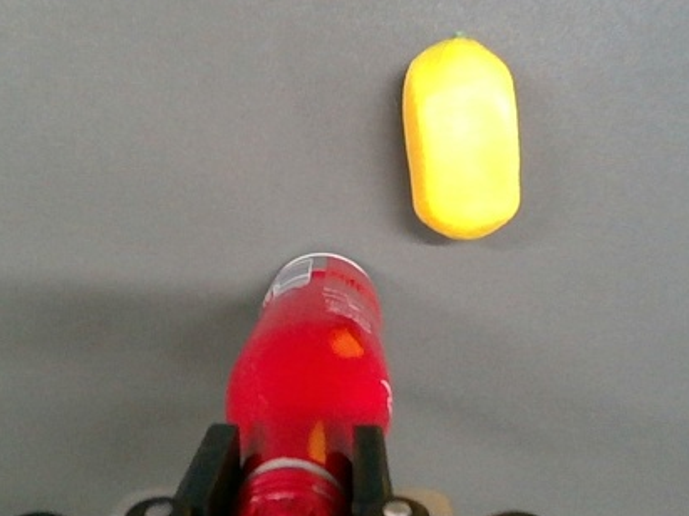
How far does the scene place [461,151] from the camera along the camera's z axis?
250 millimetres

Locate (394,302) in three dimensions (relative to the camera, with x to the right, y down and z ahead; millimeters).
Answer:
(24, 21, 308)

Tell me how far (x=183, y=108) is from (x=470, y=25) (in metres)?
0.133

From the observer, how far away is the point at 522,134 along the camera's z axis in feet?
0.962

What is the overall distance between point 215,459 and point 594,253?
0.749 ft

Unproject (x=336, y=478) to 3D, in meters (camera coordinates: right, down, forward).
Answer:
(-0.002, 0.047, 0.139)

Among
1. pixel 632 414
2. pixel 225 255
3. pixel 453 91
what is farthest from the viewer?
pixel 632 414

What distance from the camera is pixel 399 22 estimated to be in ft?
0.925

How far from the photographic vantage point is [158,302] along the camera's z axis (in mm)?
306

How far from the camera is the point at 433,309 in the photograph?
0.310 meters

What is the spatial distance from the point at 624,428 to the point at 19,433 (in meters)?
0.301

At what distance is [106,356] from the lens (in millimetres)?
311

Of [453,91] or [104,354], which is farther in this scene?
[104,354]

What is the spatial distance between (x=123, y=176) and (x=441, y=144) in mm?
146

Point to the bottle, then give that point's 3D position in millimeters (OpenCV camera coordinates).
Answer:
[305,371], at (-11, 31, 178)

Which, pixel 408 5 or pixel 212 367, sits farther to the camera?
pixel 212 367

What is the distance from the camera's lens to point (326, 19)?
281 millimetres

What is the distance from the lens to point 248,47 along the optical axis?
0.927 feet
